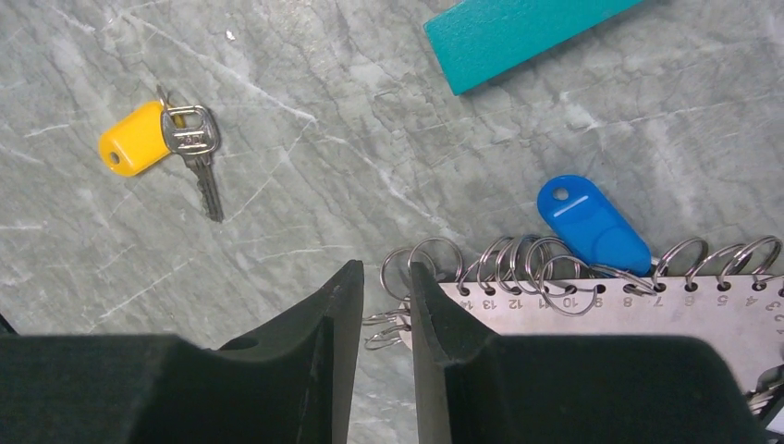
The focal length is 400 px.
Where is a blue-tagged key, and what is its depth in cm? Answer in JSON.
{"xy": [578, 212], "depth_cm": 14.4}
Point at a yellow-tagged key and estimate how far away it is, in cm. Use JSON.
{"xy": [131, 145], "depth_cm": 18.2}
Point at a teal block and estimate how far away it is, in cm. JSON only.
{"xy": [488, 34], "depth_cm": 12.5}
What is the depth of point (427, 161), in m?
0.157
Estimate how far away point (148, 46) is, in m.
0.168
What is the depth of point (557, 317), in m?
0.159
